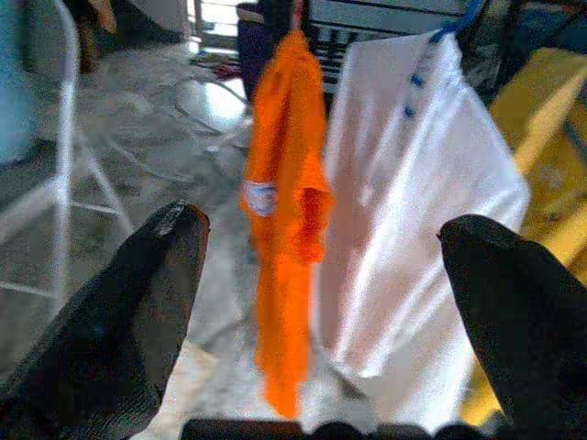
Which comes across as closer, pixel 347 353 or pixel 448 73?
pixel 448 73

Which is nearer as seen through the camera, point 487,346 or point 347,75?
point 487,346

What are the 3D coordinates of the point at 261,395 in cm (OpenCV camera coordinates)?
(-7.0, 40.3, 83.1)

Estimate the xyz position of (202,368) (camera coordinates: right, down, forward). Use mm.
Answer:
(-211, 356, 861)

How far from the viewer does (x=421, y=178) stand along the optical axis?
1.516ft

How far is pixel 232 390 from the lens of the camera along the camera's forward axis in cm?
83.3

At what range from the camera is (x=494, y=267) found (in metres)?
0.079

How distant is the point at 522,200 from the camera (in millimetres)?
392

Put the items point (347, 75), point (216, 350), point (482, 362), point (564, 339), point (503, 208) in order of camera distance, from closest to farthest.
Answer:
point (564, 339)
point (482, 362)
point (503, 208)
point (347, 75)
point (216, 350)

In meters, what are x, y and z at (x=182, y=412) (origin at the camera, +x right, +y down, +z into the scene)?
(-0.237, 0.420, 0.789)

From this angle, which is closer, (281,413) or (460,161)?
(460,161)

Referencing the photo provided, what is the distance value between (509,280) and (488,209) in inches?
15.09

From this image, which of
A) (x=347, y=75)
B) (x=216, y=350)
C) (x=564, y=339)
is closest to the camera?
(x=564, y=339)

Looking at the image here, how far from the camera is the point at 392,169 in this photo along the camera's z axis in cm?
49.3

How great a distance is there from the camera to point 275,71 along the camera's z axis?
1.356 ft

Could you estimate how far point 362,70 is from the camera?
0.531 meters

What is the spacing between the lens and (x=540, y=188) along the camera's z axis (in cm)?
52.5

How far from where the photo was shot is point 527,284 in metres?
0.069

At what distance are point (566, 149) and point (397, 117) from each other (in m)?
0.240

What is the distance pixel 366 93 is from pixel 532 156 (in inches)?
9.85

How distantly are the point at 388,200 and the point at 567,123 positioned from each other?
0.263 m

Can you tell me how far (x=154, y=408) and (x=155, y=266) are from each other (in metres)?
0.028

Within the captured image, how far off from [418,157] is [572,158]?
0.225 m
